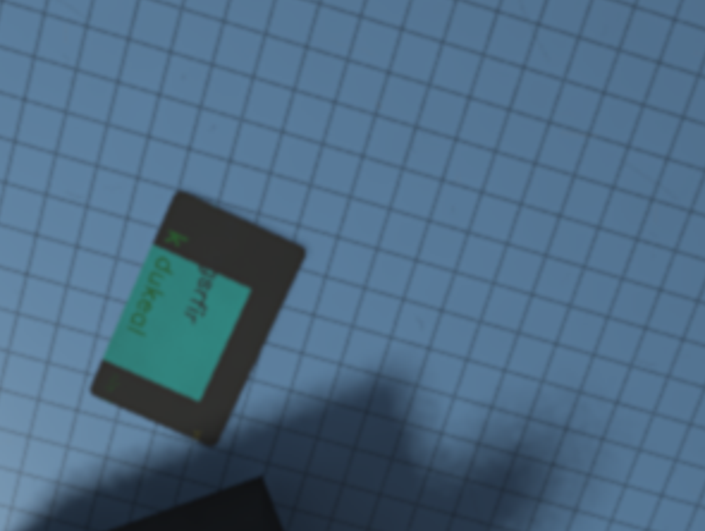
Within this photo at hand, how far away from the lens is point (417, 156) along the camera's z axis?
0.373 metres

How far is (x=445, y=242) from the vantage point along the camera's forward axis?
378 millimetres

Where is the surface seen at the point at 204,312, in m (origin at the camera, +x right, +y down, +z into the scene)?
(-0.056, 0.018, 0.372)

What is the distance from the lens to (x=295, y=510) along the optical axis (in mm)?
387

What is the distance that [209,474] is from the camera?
1.252 ft

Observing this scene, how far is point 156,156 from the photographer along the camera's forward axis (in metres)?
0.364

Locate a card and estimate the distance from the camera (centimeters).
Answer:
(197,319), 37.2 centimeters

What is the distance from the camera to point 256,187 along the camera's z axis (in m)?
0.369

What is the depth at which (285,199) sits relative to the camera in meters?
0.370

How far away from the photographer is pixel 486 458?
391 millimetres
